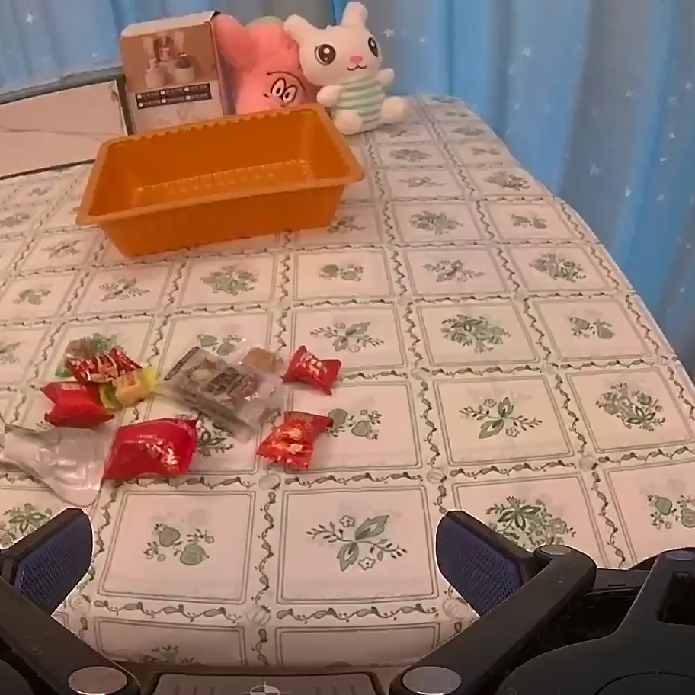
Q1. Figure out whether the orange tray or the red candy located at [161, 446] is nearer the camera.
A1. red candy

Q2. So how far away from us is the pink plush located at [258, 54] in this picture (cm)? Digits only.
A2. 71.2

Q3. Looking at this photo, what's the depth of the white bunny plush located at [339, 57] (cm)? Digits only.
A3. 66.8

Q4. Is the red candy located at [161, 446]'s width under 1 centimetre?
A4. No.

